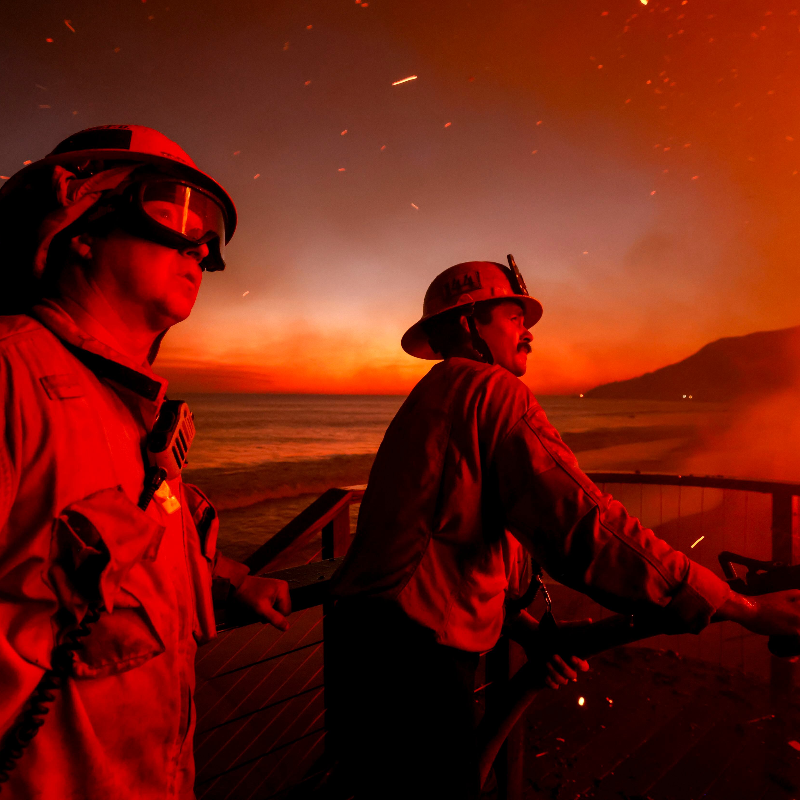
How far away does the coiled radio cord at (43, 697) sit from the point where this was shot? (Unit: mm) A rough figure will do. Return JSON.
Answer: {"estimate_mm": 649}
Depth reading at the jacket sleeve at (593, 533)? (Unit: mm) A rough figure will do. Return JSON.
Answer: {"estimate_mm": 945}
Quick check: the jacket sleeve at (593, 533) wider than 91 millimeters? Return JSON.
Answer: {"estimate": true}
how far is it the coiled radio cord at (43, 697) to the jacket sleeve at (593, 533)
(Unit: mm) A rough figure will do. Return JSON.
Answer: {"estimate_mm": 805}
